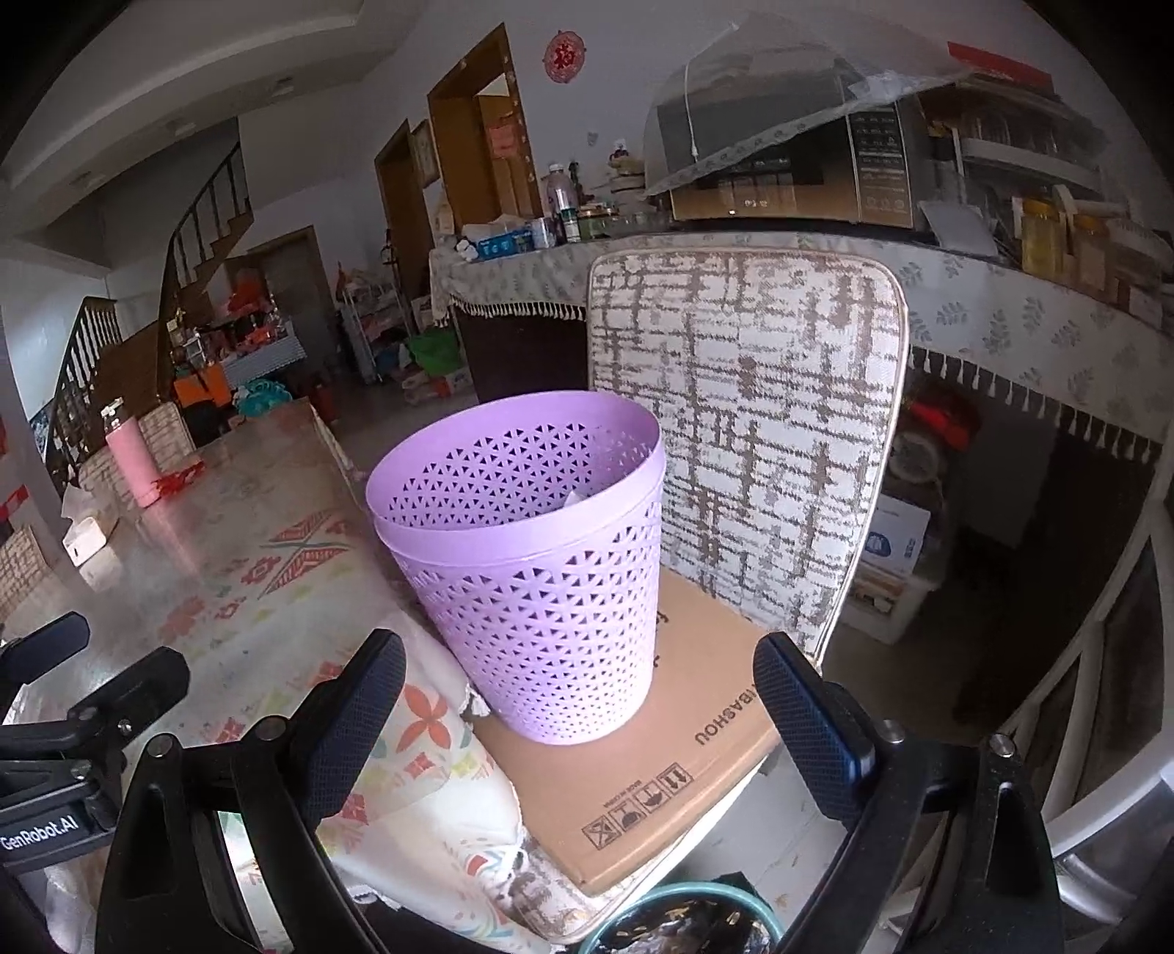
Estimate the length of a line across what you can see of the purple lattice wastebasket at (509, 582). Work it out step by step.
Actual size ≈ 28.4 cm
Opposite edges: (502, 717), (520, 396)
Apparent size = √((520 - 502)² + (717 - 396)²) = 322 px
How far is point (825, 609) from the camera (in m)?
0.44
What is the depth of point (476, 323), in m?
1.63
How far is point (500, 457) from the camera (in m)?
0.42
